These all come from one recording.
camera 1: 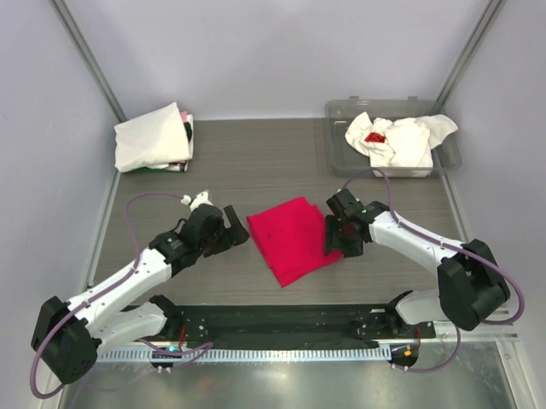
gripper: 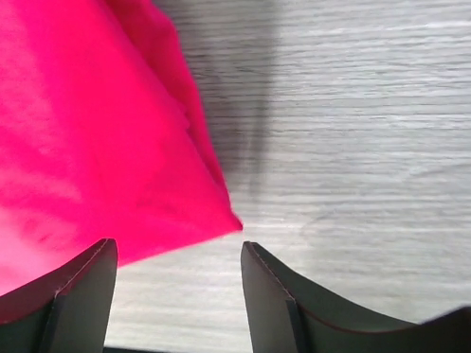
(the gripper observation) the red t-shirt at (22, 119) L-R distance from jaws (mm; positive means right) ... -60
